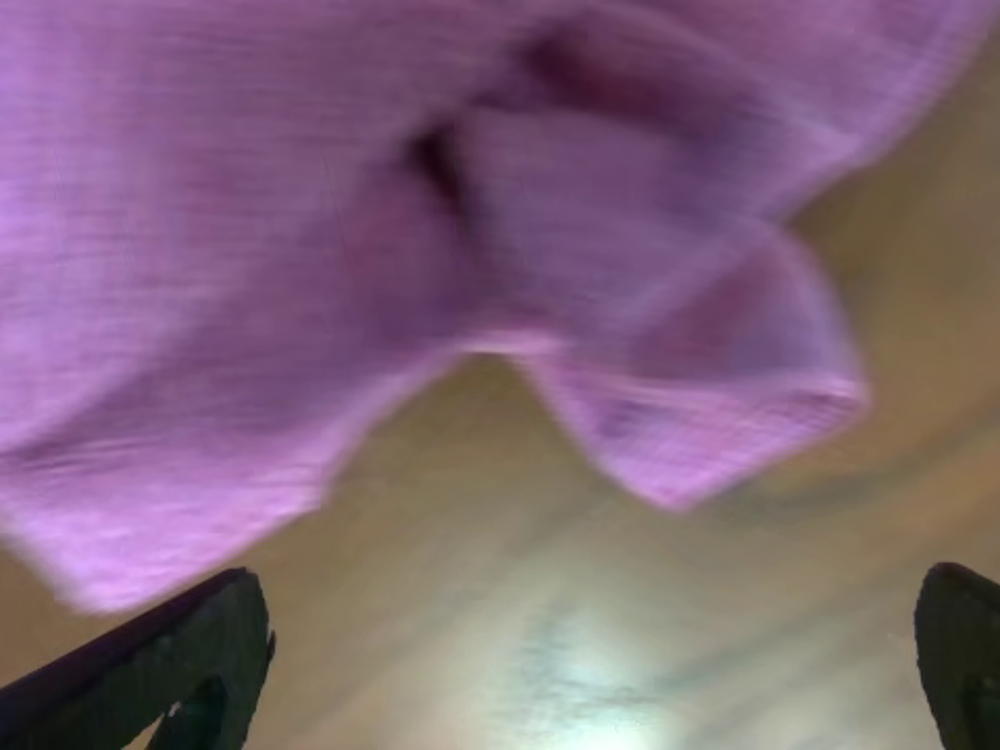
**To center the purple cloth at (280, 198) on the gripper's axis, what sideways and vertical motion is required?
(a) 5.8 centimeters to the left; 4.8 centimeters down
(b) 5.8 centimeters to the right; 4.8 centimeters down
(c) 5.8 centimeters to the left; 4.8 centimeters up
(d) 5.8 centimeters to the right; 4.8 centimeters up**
(c) 5.8 centimeters to the left; 4.8 centimeters up

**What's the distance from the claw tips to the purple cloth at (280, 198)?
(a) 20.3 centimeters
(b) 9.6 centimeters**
(b) 9.6 centimeters

